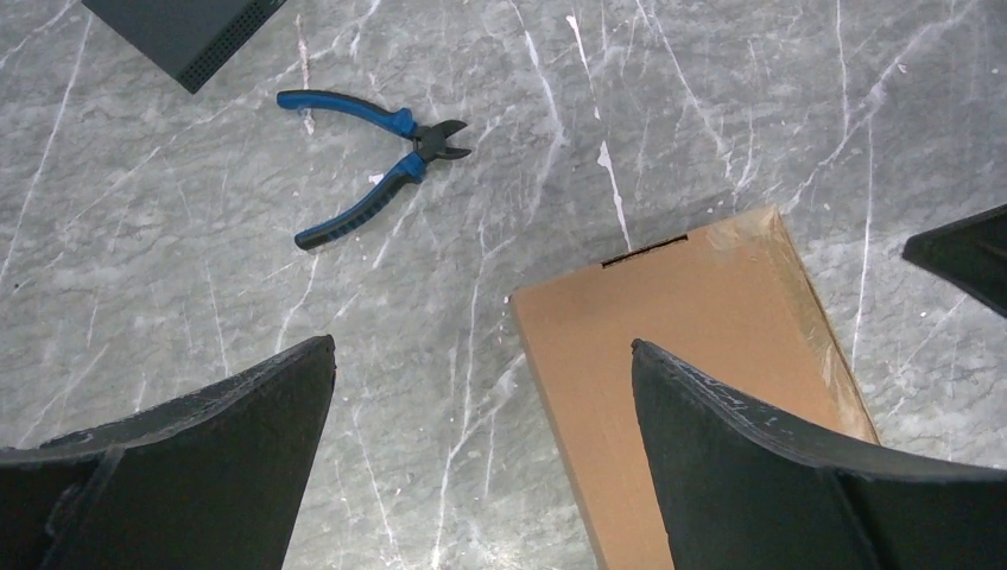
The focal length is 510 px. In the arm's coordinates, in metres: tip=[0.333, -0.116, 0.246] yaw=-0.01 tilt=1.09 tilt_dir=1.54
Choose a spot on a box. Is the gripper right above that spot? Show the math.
Box: pixel (708, 293)
Going straight down, the gripper lands at: (481, 375)
Error right in the image ≈ 0.142 m
Error up in the image ≈ 0.050 m
Image right, in the arm's axes = (cos(yaw), sin(yaw)) = (cos(-0.01), sin(-0.01)) = (1.000, -0.010)
Image up, in the arm's axes = (-sin(yaw), cos(yaw)) = (0.010, 1.000)
Move = error right · image right + error up · image up = 0.142 · (1.000, -0.010) + 0.050 · (0.010, 1.000) = (0.142, 0.049) m
Target = tip + move = (0.333, -0.116) + (0.142, 0.049) = (0.475, -0.067) m
Distance to move = √(0.142² + 0.049²) = 0.150 m
Lined up (within 0.02 m)? 0.150 ≥ 0.02, so no
